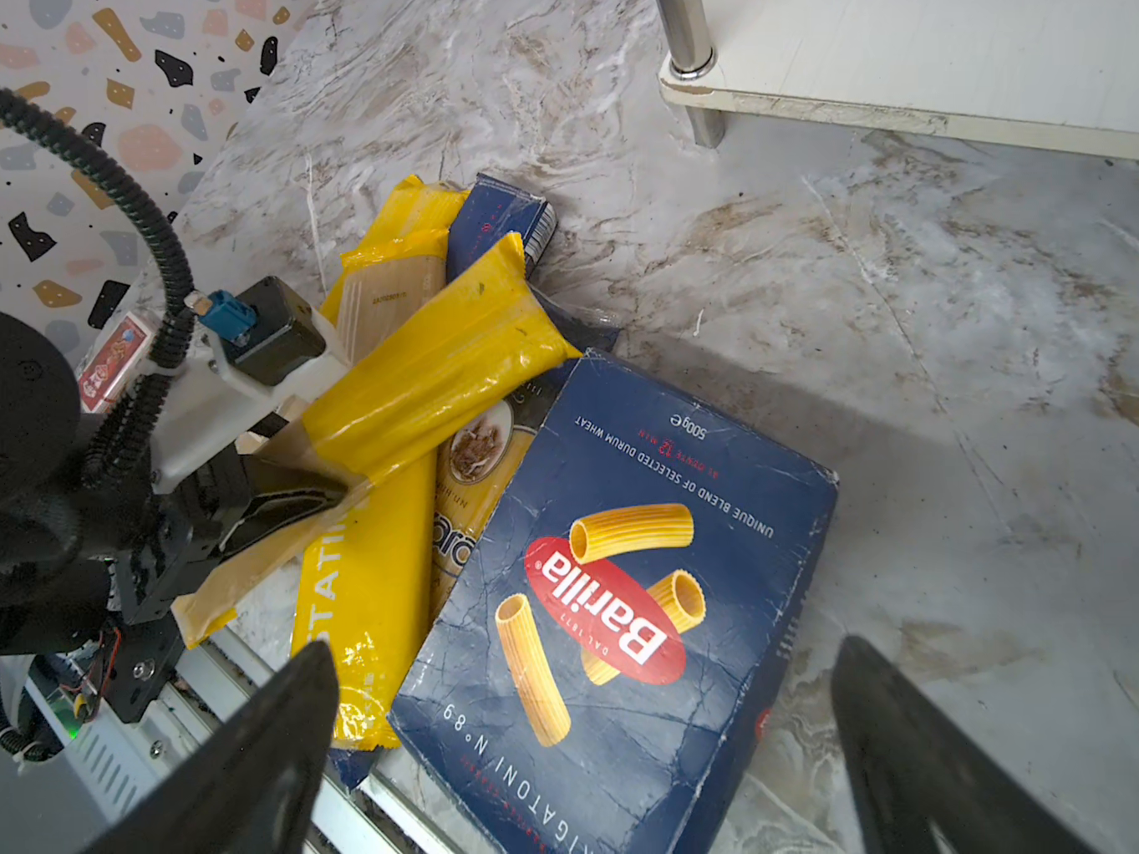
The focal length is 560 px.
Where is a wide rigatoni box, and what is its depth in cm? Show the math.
Location: (594, 678)
Opposite edges: (472, 557), (765, 711)
Size in pixels = √((765 - 472)² + (711 - 557)²) = 331 px
Real size ≈ 14.7 cm
Distance from the camera = focal length · real size / size in pixels = 560 · 14.7 / 331 = 24.9 cm
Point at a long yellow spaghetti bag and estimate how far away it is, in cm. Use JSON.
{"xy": [477, 340], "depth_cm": 33.1}
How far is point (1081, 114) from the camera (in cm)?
26.4
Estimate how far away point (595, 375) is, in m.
0.298
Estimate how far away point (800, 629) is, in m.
0.284
